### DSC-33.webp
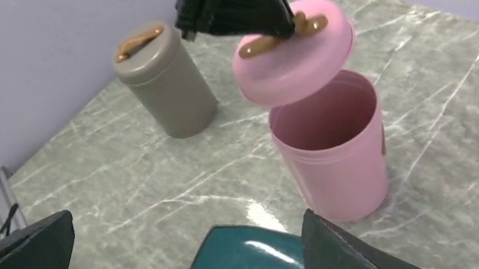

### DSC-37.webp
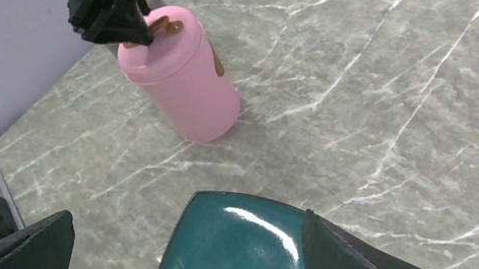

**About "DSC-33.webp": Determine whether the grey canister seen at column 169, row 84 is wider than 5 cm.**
yes

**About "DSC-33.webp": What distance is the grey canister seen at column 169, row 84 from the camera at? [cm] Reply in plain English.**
57.9 cm or so.

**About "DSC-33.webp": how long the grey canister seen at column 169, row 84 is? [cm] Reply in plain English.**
Best guess, 18.4 cm.

